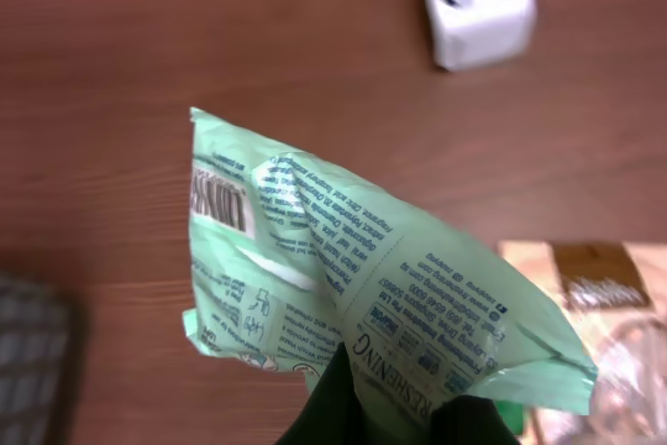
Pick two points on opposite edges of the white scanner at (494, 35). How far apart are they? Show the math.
Real size ≈ 9.8 cm
Endpoints: (431, 35), (530, 35)
Apparent size = 530 - 431 = 99 px
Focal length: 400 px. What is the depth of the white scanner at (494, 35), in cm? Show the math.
Depth = focal length * real size / apparent size = 400 * 9.8 / 99 = 39.6 cm
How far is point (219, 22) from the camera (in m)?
0.47
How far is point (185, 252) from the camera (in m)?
0.40
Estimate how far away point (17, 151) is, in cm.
45.1
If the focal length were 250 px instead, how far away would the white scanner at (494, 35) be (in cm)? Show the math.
Depth = focal length * real size / apparent size = 250 * 9.8 / 99 = 24.7 cm
